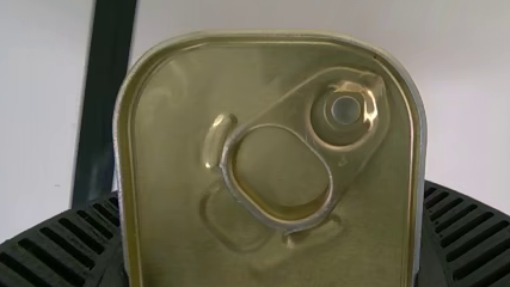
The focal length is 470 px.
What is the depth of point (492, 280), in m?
0.081
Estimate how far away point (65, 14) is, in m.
0.199
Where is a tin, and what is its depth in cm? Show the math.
Pixel: (270, 148)
Edge pixels: (124, 240), (418, 240)
Size in pixels = 418 - 124 = 294 px
Physical size ≈ 5.3 cm
Distance = focal length × physical size / size in pixels = 470 × 5.3 / 294 = 8.5 cm
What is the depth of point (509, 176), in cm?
20.8
